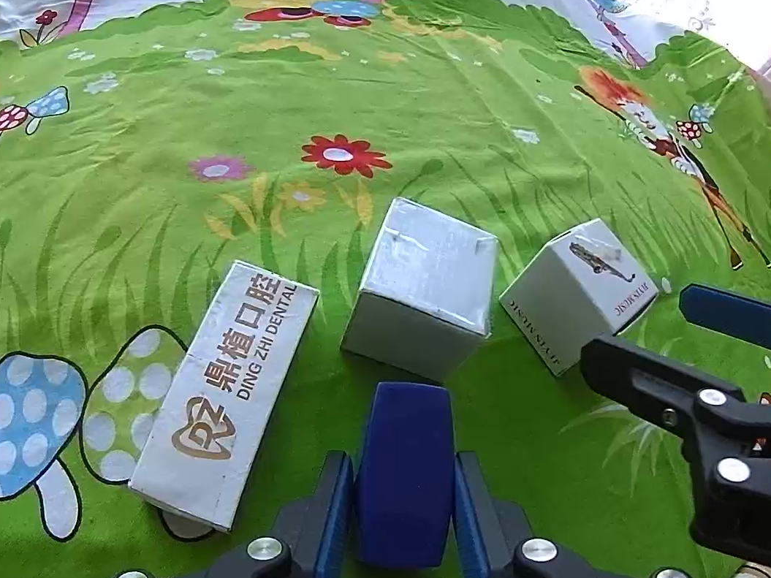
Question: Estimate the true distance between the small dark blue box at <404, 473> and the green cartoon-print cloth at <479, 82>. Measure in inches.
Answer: 11.0

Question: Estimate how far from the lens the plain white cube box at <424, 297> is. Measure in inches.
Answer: 5.1

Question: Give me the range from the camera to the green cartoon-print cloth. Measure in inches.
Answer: 10.8

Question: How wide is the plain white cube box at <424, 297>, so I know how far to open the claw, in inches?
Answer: 1.6

